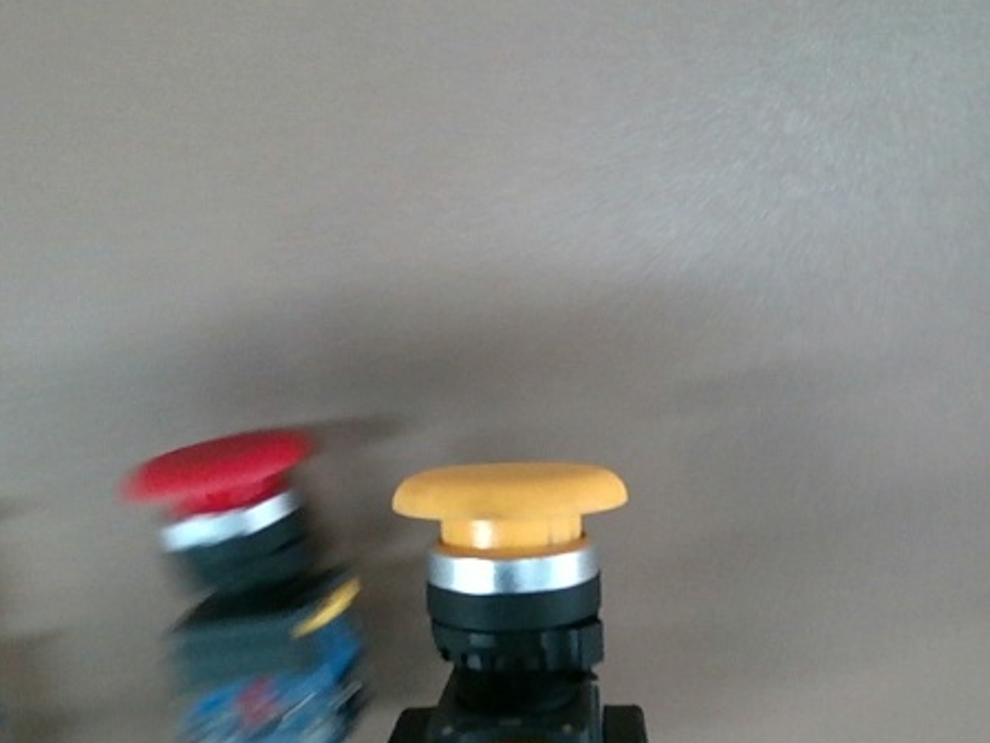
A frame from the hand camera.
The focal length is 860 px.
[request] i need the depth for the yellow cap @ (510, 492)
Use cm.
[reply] Around 13.6 centimeters
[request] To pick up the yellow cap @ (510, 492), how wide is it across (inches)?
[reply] Around 0.6 inches
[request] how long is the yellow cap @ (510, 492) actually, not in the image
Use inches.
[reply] Around 1.5 inches
